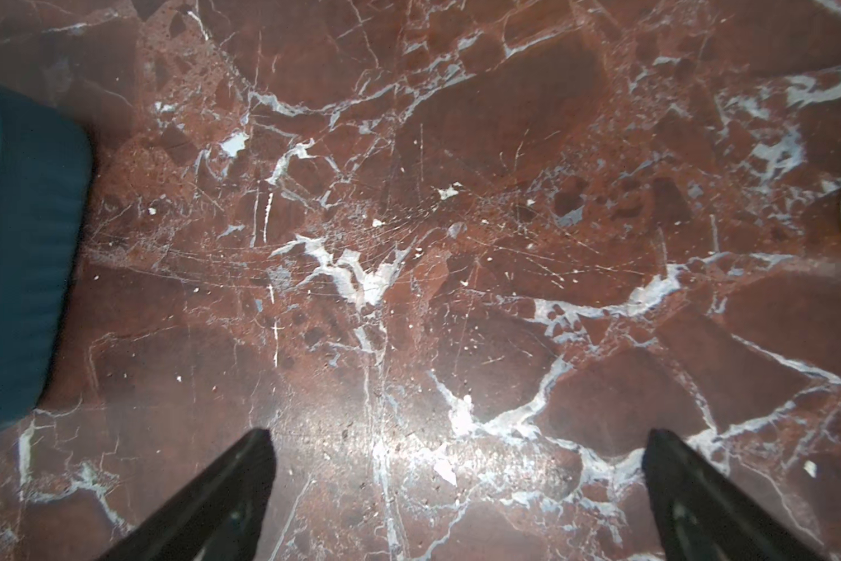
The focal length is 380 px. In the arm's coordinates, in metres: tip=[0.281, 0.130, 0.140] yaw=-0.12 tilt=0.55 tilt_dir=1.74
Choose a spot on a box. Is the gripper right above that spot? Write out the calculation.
Box: pixel (19, 270)
Spot straight below the gripper: (497, 333)
Error right in the picture ~ -0.297 m
Error up in the picture ~ 0.033 m
Picture right, in the arm's axes = (cos(yaw), sin(yaw)) = (cos(-0.12), sin(-0.12)) = (0.993, -0.120)
Picture up, in the arm's axes = (-sin(yaw), cos(yaw)) = (0.120, 0.993)
Move = error right * picture right + error up * picture up = -0.297 * (0.993, -0.120) + 0.033 * (0.120, 0.993) = (-0.291, 0.068) m
New position = tip + move = (0.281, 0.130) + (-0.291, 0.068) = (-0.010, 0.198) m
Length of the move = sqrt((-0.291)**2 + 0.068**2) = 0.299 m
Lined up (within 0.02 m)? 0.299 >= 0.02, so no
